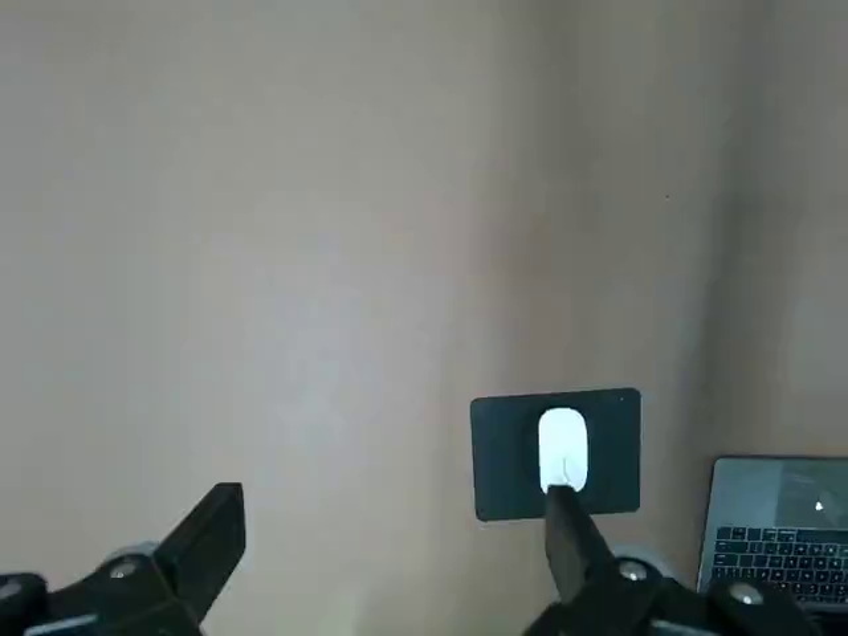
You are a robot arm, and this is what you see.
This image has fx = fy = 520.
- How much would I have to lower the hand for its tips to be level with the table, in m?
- roughly 0.457 m
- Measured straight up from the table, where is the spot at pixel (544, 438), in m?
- roughly 0.020 m
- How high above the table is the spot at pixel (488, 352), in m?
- roughly 0.000 m
